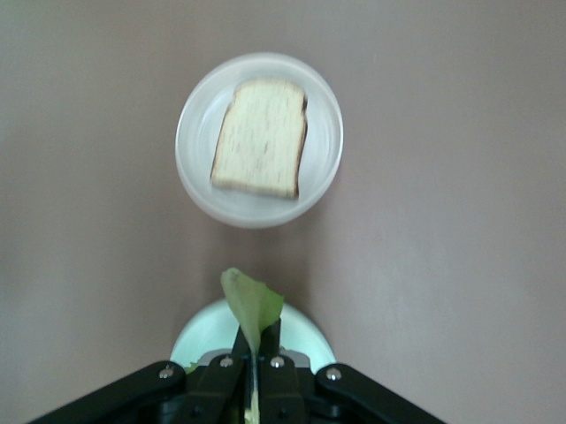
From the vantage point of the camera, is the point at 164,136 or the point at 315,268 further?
the point at 164,136

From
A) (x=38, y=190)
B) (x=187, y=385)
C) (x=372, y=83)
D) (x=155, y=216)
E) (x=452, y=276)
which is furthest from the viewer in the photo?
(x=38, y=190)

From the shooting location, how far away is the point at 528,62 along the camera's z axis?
379 millimetres

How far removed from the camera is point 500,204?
37.2 cm

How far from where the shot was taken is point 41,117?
47.1 centimetres

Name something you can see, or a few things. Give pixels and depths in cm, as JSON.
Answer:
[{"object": "crinkled green lettuce leaf", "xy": [251, 305], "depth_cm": 15.3}]

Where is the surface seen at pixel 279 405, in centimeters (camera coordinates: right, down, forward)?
(-0.2, 5.1, 9.1)

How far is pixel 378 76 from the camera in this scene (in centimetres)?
40.4

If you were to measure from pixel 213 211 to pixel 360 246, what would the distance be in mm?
180

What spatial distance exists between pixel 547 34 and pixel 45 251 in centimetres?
66.7

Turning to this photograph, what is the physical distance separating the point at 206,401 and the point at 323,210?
0.321 meters

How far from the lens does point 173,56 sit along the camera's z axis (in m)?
0.447

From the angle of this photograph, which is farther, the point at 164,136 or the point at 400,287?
the point at 164,136

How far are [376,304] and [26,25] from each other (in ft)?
2.000

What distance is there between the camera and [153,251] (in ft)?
1.413

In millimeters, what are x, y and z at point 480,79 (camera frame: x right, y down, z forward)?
(222, -153, 386)

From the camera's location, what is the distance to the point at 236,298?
0.158 m

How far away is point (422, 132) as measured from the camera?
0.391 meters
